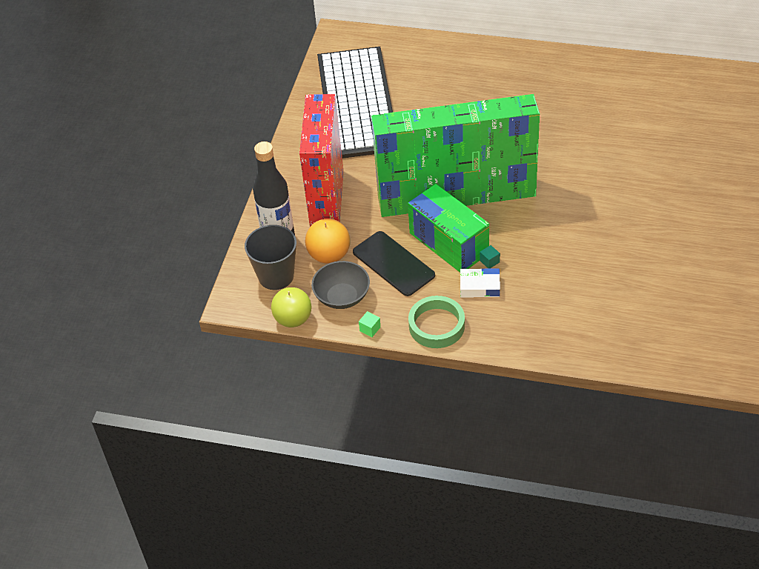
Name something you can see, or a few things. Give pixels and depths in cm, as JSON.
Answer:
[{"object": "box", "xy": [448, 227], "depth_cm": 231.3}]

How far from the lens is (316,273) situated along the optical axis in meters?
2.32

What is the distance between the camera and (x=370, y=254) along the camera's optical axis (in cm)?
238.0

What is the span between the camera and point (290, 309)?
7.374 ft

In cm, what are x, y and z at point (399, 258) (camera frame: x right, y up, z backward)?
(3.6, 4.6, -237.1)

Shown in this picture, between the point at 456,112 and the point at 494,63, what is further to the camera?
the point at 494,63

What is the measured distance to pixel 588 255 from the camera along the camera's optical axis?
7.746 feet

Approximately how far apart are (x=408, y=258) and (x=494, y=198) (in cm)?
20.8

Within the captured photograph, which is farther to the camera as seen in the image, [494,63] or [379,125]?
[494,63]

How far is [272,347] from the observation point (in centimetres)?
316.5

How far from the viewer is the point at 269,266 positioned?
7.493ft

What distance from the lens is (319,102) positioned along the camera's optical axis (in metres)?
2.37

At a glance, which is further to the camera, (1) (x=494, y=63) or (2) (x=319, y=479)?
(1) (x=494, y=63)

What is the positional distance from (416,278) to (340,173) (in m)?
0.27

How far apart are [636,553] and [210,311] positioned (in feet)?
2.83

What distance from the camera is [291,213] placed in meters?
2.37

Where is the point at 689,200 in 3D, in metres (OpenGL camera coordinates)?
(0.562, 0.152, -2.432)

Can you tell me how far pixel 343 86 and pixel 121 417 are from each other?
3.218ft
